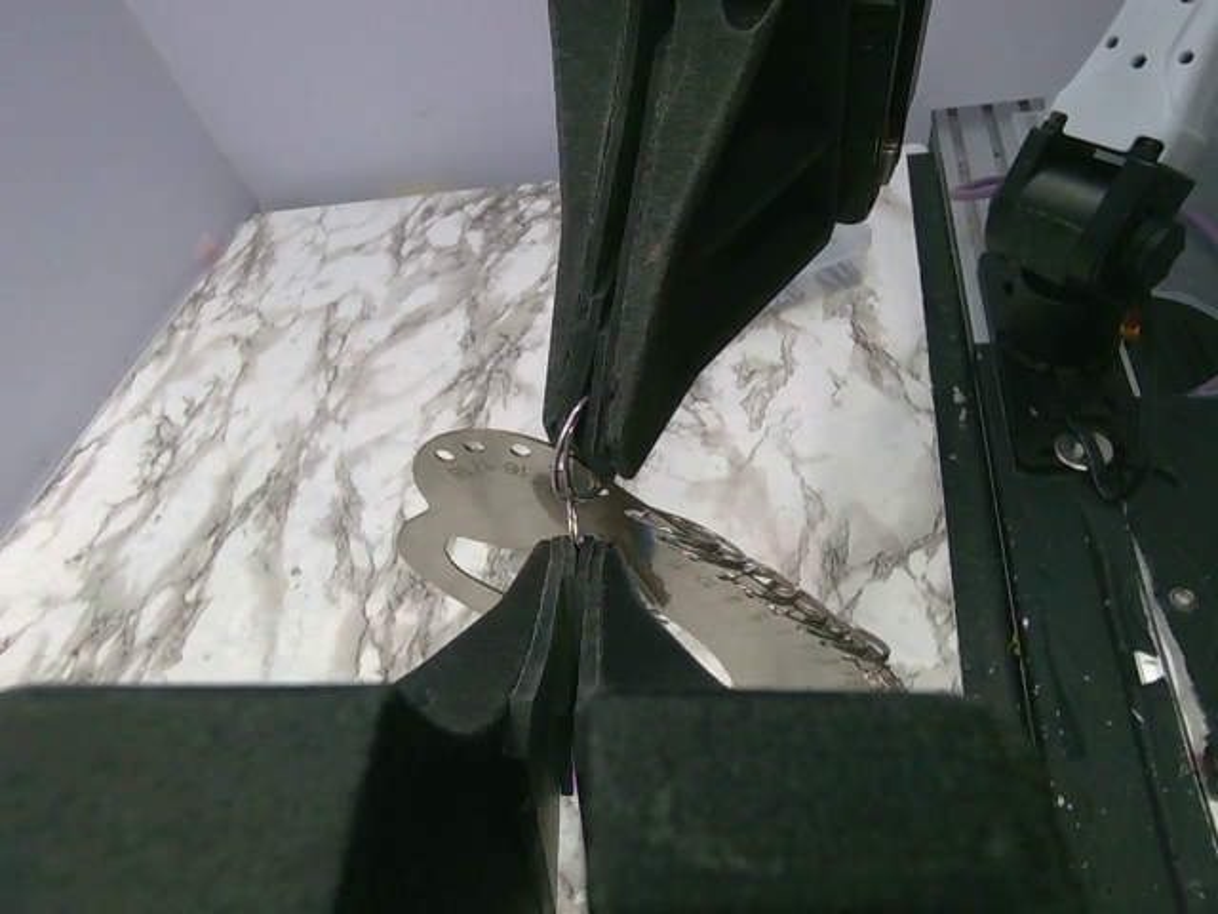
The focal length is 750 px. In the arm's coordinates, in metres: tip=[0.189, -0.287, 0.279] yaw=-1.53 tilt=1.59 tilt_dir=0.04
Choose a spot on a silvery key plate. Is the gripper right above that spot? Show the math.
Silvery key plate: pixel (480, 476)
Going straight down, the gripper lands at: (731, 872)
Offset right in the image ~ -0.022 m
Offset up in the image ~ 0.021 m
Image right, in the arm's axes = (cos(yaw), sin(yaw)) = (cos(-1.53), sin(-1.53)) = (0.041, -0.999)
Image up, in the arm's axes = (-sin(yaw), cos(yaw)) = (0.999, 0.041)
Move = offset right * image right + offset up * image up = -0.022 * (0.041, -0.999) + 0.021 * (0.999, 0.041) = (0.020, 0.023) m
New position = tip + move = (0.189, -0.287) + (0.020, 0.023) = (0.209, -0.264) m
Distance to move = sqrt(0.020**2 + 0.023**2) = 0.030 m
Lined up (within 0.02 m)? 0.030 >= 0.02, so no
